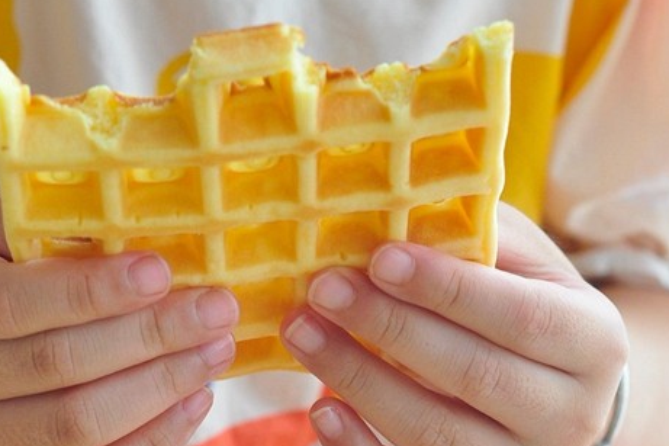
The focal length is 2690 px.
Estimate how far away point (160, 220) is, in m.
0.621
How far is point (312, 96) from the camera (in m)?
0.594
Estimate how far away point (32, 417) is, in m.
0.680
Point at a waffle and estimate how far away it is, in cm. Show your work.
Location: (260, 166)
Endpoints: (3, 180), (501, 150)
Span in pixels = sqrt((501 - 3)^2 + (180 - 150)^2) = 499 px
Actual span: about 11.5 cm
Distance from the camera = focal length * actual span / span in pixels = 2690 * 11.5 / 499 = 62.0 cm
